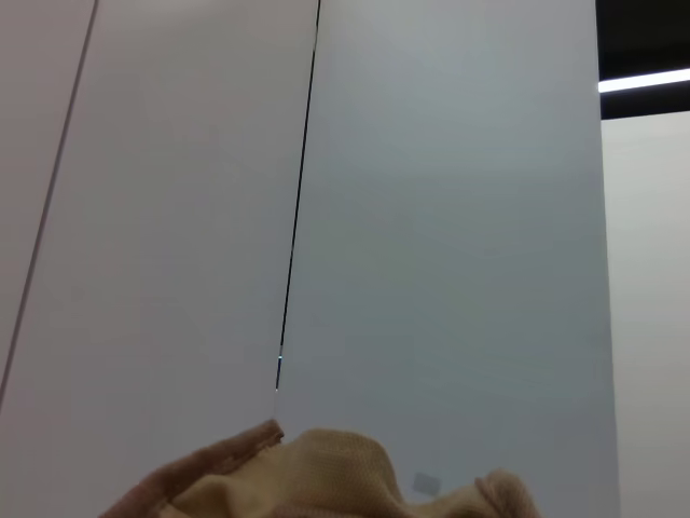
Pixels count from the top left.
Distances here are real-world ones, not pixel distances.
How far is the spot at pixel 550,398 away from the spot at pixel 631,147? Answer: 51.7 inches
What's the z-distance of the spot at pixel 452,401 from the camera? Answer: 31.2 inches
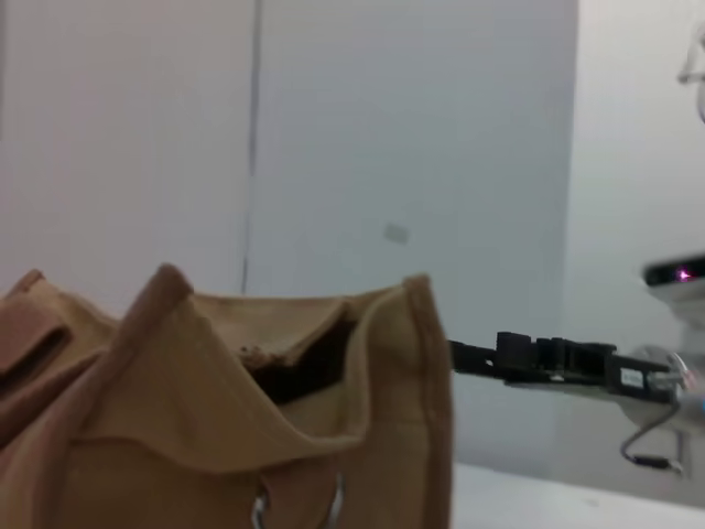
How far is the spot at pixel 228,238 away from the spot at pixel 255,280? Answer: 2.7 inches
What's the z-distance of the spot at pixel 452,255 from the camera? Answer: 33.3 inches
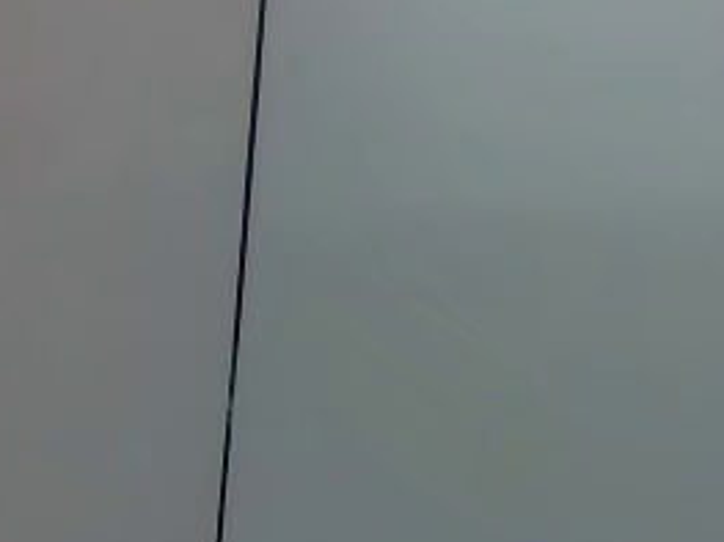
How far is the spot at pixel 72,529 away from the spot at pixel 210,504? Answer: 5.7 inches
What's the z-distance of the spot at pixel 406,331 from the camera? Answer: 36.1 inches
